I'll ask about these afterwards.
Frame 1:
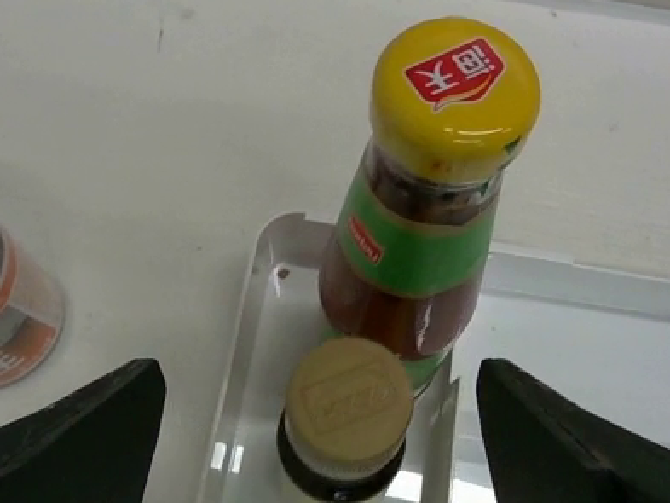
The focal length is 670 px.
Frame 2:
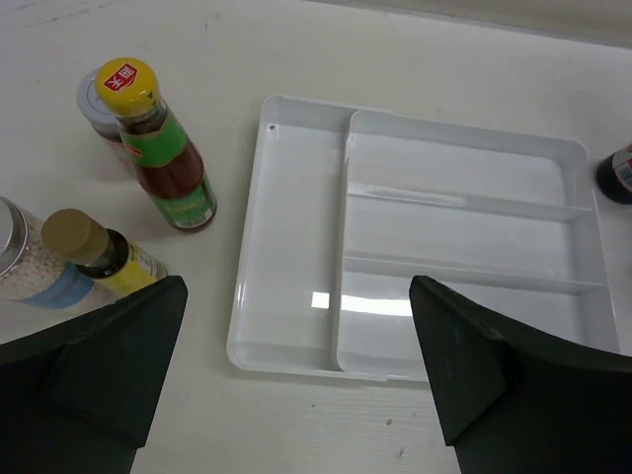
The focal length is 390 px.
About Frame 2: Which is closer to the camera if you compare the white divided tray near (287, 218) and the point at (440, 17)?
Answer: the white divided tray near (287, 218)
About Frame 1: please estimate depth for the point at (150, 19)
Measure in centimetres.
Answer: ~39.0 cm
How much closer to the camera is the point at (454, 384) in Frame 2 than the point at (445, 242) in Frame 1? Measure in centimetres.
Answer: 5.2 cm
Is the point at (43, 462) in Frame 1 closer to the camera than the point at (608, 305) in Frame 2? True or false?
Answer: true
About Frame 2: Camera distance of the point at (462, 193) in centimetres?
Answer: ~42.1 cm
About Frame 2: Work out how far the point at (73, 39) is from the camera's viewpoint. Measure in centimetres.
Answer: ~44.4 cm
